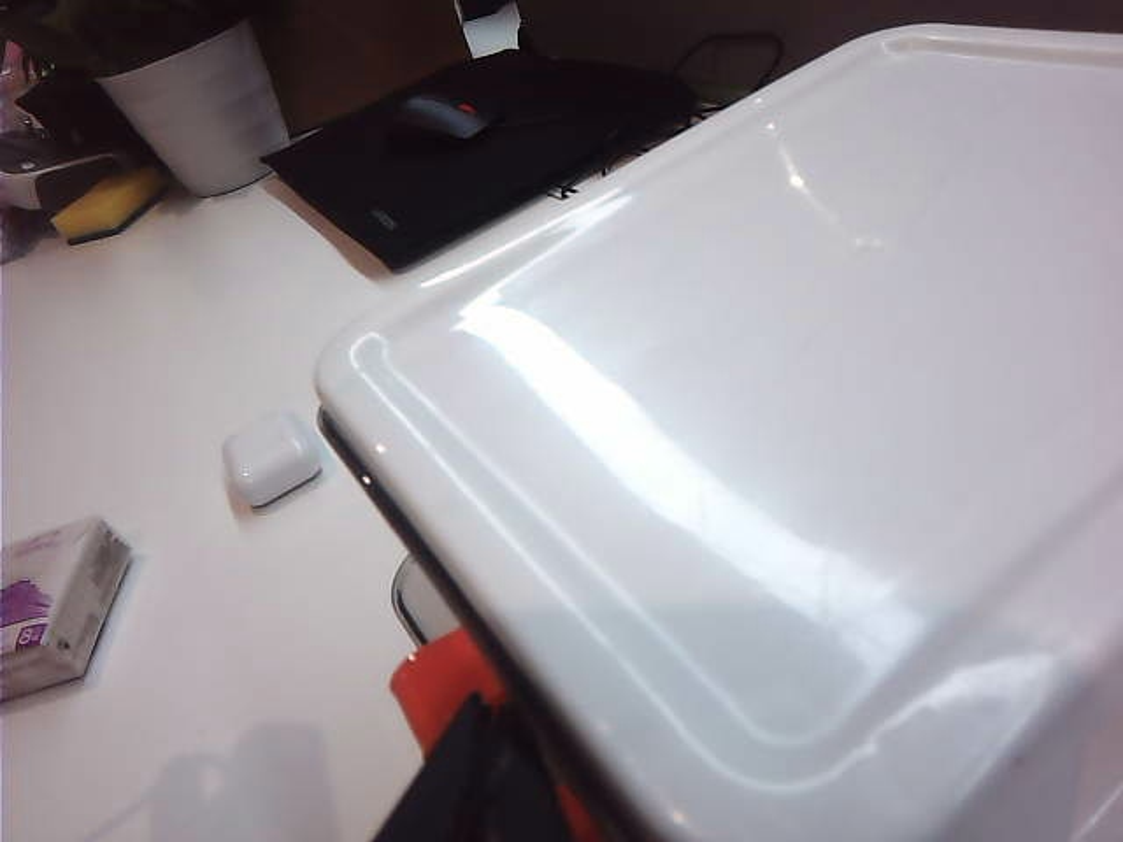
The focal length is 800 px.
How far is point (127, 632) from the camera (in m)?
0.349
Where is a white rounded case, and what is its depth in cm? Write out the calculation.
Pixel: (272, 460)
Endpoints: (228, 481), (309, 435)
Apparent size = √((309 - 228)² + (481 - 435)²) = 93 px
Physical size ≈ 4.3 cm
Depth = focal length × physical size / apparent size = 800 × 4.3 / 93 = 37.0 cm
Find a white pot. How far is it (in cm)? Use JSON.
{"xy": [195, 107], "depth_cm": 77.3}
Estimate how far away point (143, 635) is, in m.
0.345
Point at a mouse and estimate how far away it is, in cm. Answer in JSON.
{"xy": [439, 116], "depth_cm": 65.7}
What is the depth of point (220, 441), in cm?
45.0
